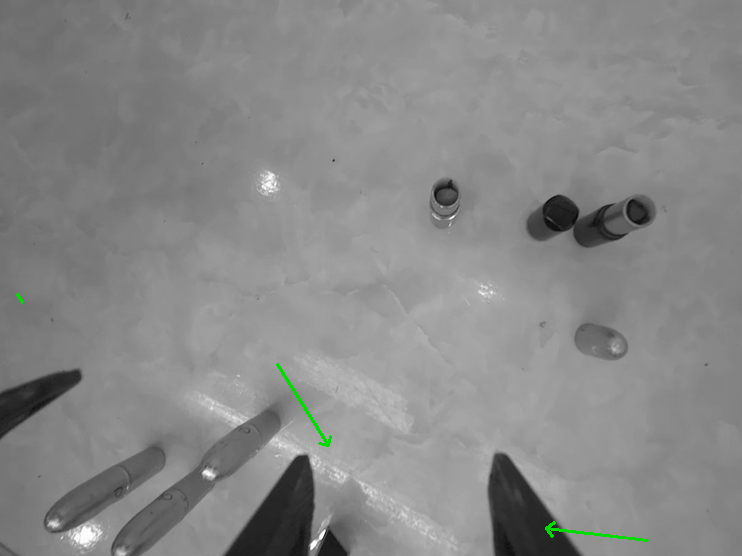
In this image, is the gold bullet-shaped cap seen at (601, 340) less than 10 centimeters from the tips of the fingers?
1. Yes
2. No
2
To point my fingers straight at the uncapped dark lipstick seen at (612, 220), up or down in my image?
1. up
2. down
1
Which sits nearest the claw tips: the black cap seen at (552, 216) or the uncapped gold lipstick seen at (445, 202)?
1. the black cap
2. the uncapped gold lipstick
2
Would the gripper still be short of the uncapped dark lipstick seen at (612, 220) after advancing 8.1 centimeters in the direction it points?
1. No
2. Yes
2
